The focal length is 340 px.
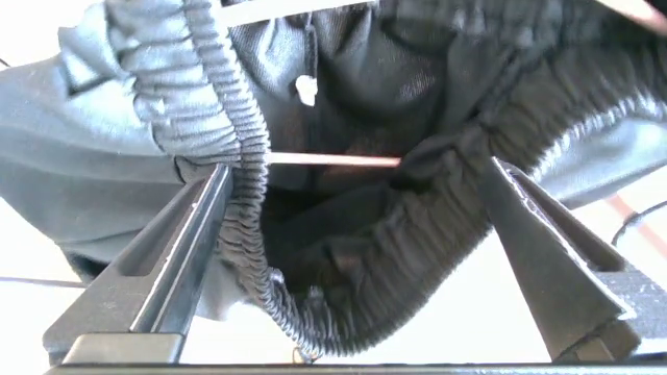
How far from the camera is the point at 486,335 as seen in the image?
118.9cm
